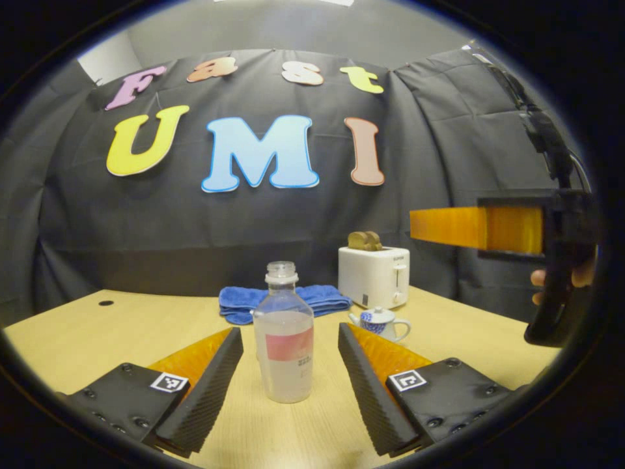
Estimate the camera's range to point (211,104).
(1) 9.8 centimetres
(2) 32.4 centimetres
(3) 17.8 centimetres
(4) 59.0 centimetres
(4)
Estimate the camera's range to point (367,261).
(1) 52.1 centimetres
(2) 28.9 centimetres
(1)
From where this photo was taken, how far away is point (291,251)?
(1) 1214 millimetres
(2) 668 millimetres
(2)
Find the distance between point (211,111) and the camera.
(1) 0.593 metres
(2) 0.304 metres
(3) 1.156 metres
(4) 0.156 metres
(1)
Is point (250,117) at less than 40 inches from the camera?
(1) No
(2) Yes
(2)
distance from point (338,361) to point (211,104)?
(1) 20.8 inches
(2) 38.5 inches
(2)
